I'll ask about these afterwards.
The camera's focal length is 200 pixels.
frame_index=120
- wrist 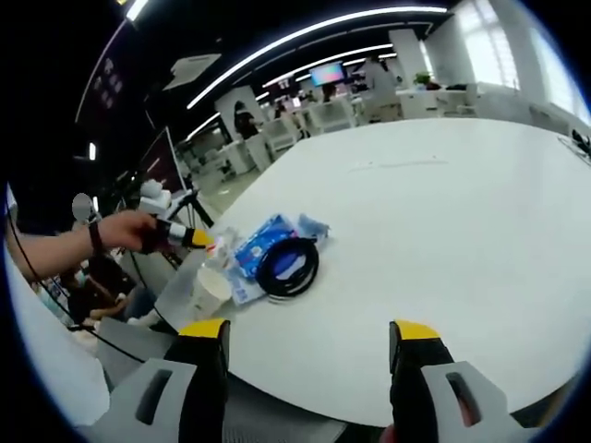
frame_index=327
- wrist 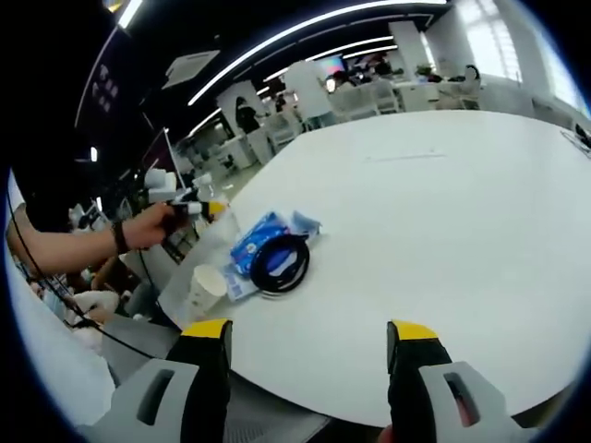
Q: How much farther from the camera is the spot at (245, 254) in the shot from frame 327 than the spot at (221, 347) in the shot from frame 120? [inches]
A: 12
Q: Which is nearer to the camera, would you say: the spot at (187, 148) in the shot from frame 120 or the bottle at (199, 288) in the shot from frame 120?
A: bottle at (199, 288) in the shot from frame 120
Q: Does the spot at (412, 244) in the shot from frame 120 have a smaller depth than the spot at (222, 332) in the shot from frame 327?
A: No
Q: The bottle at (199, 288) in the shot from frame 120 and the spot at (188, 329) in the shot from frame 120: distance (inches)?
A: 8
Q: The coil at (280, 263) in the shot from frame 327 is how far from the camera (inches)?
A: 14
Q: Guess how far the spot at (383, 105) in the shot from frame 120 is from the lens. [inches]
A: 96
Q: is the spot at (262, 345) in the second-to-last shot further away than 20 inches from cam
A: No
